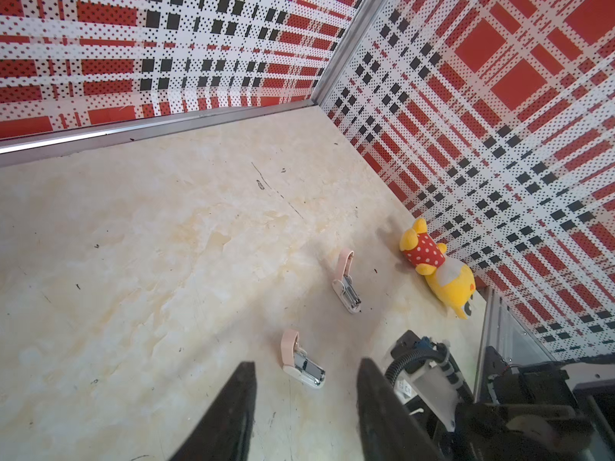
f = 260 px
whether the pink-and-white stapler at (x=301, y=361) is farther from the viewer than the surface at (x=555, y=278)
No
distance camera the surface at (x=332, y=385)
376 millimeters
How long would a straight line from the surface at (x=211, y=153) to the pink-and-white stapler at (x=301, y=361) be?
361 millimeters
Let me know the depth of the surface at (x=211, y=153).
472 millimeters
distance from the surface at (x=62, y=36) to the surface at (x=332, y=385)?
541 millimeters
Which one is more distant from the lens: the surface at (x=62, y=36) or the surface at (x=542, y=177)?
The surface at (x=542, y=177)
